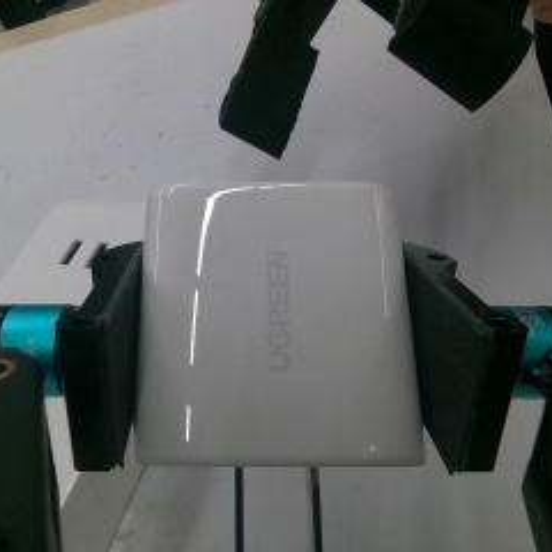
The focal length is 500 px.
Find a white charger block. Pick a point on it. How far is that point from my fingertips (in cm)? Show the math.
Where the fingertips would meet: pixel (268, 284), depth ≈ 11.2 cm
White charger block: pixel (279, 369), depth ≈ 7.3 cm
Ahead = object depth − fingertip depth = 7.3 − 11.2 = -3.9 cm
Right of the fingertips ≈ -0.2 cm
Down from the fingertips ≈ 1.2 cm
Distance = √(ahead² + right² + down²) = √((-3.9)² + (-0.2)² + 1.2²) = 4.1 cm
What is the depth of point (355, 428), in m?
0.071
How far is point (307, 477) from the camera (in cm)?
14.6
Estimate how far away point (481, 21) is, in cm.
10.1
